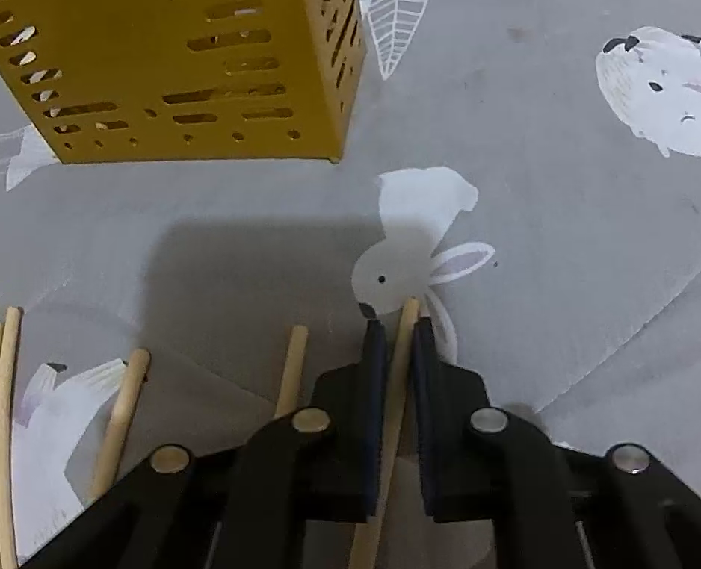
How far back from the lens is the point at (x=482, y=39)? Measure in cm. 18.0 cm.
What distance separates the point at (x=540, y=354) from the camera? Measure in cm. 11.8 cm.
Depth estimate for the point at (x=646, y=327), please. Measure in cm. 11.4 cm.
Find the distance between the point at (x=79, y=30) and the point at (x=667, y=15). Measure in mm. 283 mm.
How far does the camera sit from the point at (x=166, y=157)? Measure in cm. 17.7 cm.
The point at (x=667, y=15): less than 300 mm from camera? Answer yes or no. Yes.
